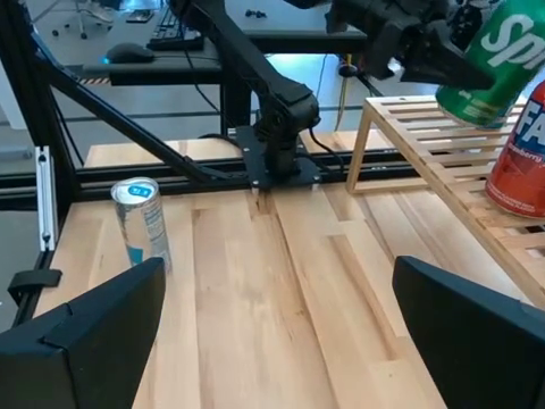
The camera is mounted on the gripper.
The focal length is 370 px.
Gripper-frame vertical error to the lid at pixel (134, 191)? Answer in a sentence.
You'd move 7.4 centimetres down.
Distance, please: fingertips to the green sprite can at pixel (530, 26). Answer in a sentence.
Distance is 34.5 centimetres.
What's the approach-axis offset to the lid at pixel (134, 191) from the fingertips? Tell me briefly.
About 29.8 centimetres.
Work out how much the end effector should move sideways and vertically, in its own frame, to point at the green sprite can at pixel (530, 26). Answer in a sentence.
Shift 22.6 centimetres right and 9.0 centimetres up.
